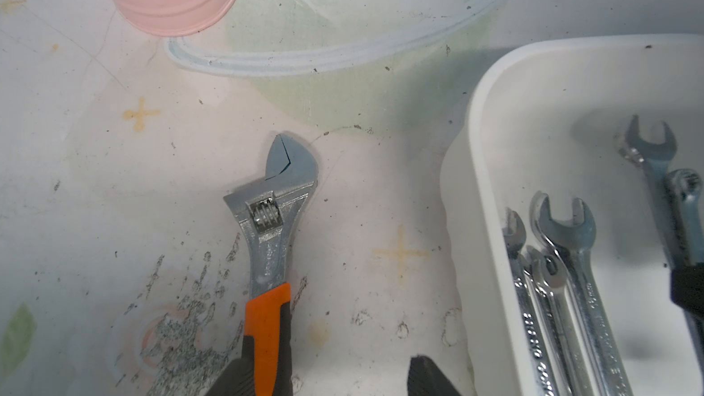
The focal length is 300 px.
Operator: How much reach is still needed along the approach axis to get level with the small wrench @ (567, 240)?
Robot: 8.7 cm or so.
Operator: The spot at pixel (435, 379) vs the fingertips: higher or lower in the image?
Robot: In the image, the spot at pixel (435, 379) appears lower than the fingertips.
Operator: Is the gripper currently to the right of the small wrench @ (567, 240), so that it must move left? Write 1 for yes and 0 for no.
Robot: 0
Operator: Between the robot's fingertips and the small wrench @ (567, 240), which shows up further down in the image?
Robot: In the image, the robot's fingertips appear further down.
